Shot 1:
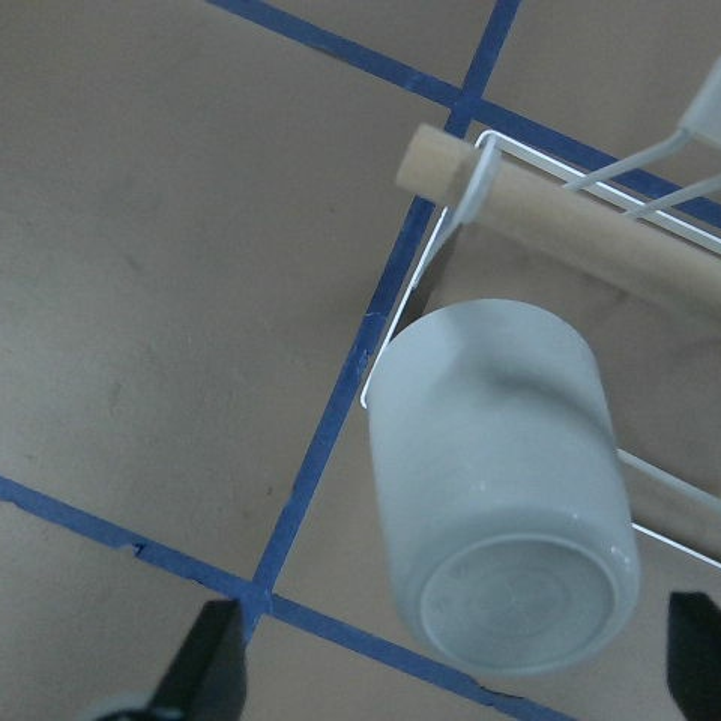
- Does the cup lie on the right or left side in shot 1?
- Right.
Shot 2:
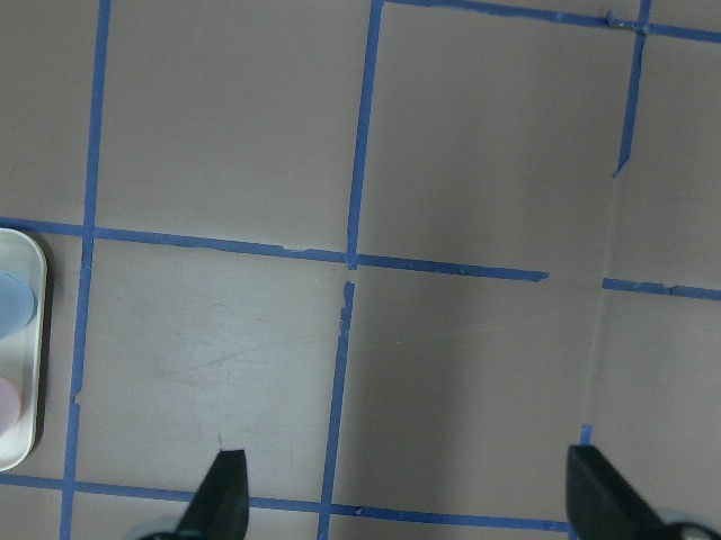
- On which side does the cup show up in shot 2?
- Left.
